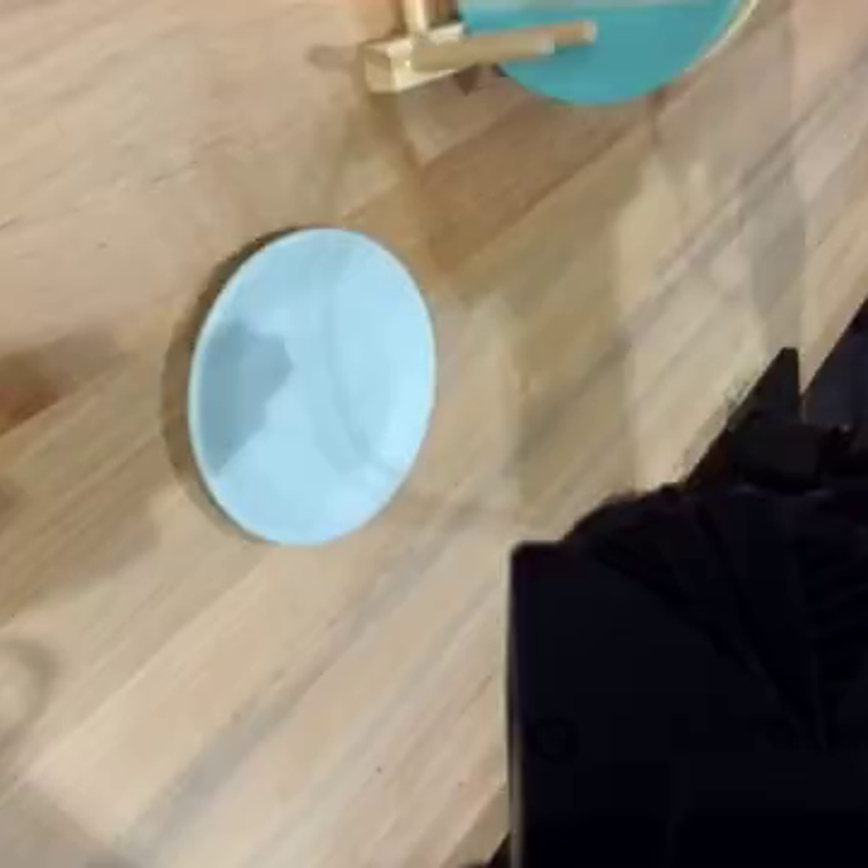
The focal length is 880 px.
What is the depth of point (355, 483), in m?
0.341
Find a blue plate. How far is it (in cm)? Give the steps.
Pixel: (312, 382)
Edge pixels: (311, 230), (311, 543)
Apparent span = 543 - 230 = 313 px
Real span ≈ 11.3 cm
Depth = focal length * real span / apparent span = 880 * 11.3 / 313 = 31.8 cm
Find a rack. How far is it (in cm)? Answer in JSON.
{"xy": [447, 39], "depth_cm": 31.1}
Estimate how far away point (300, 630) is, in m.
0.342
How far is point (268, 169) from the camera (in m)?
0.291
